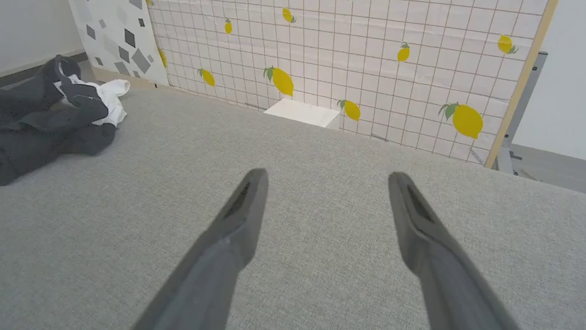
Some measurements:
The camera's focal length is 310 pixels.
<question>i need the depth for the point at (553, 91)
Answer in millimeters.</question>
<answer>Roughly 796 mm.</answer>
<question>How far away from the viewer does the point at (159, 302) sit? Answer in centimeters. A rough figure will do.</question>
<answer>It's about 7 cm away.</answer>
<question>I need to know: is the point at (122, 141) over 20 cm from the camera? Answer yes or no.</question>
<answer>yes</answer>
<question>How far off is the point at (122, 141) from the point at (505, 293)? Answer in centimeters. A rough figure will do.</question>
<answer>47 cm or so.</answer>
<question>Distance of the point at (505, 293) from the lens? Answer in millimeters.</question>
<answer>About 226 mm.</answer>
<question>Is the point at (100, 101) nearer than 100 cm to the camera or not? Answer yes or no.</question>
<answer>yes</answer>
